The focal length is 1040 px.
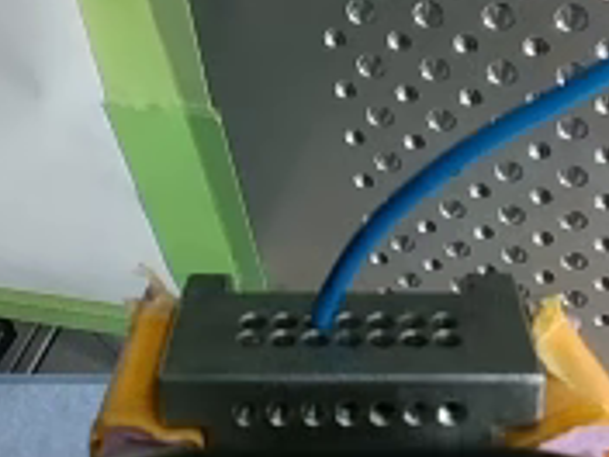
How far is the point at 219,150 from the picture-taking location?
0.37m

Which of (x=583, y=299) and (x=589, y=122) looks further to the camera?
(x=583, y=299)

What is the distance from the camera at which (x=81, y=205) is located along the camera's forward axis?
1.375ft

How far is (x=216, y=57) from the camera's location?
33.6 cm

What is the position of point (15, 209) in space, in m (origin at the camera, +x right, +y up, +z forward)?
(-0.120, 0.008, 0.435)

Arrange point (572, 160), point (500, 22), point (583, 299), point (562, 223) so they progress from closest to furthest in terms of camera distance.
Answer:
point (500, 22)
point (572, 160)
point (562, 223)
point (583, 299)

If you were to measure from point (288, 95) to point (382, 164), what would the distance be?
0.04 meters

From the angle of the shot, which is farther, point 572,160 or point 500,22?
point 572,160

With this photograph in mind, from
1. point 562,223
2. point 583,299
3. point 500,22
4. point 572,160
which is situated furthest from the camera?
point 583,299

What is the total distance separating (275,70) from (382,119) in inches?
1.50

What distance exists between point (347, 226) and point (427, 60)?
0.288 feet

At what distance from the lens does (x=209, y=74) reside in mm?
343

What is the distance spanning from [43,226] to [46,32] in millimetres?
111

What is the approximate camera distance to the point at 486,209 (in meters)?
0.35

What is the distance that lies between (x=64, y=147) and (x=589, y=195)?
0.635 feet

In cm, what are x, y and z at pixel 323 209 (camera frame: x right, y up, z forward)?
(0.7, 0.7, 37.5)

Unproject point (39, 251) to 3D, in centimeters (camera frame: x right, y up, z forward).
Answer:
(-11.4, -1.0, 45.3)

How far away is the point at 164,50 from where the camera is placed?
0.34 meters

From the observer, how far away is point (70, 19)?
13.52 inches

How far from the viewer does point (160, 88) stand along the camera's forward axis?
1.162 ft

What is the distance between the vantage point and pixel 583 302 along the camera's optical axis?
37.3 centimetres

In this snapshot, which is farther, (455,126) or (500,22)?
(455,126)

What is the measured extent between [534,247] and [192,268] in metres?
0.14
